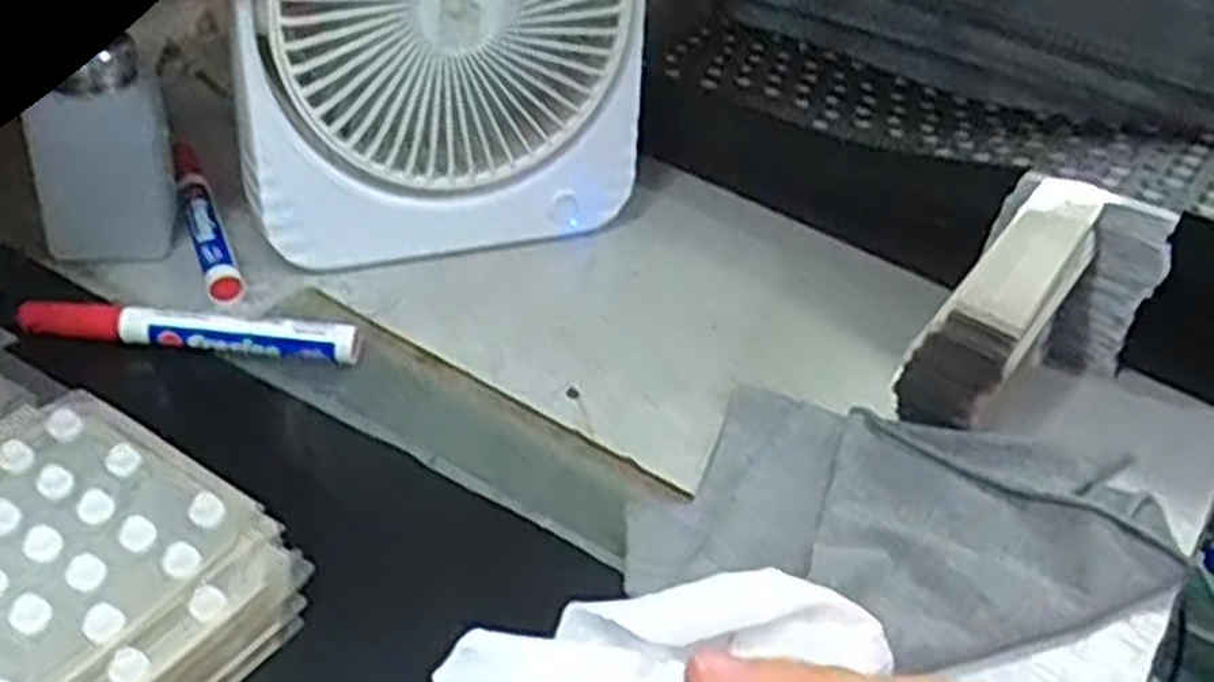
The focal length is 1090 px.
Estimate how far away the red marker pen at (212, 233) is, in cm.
53.6
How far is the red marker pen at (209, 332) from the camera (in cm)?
45.9
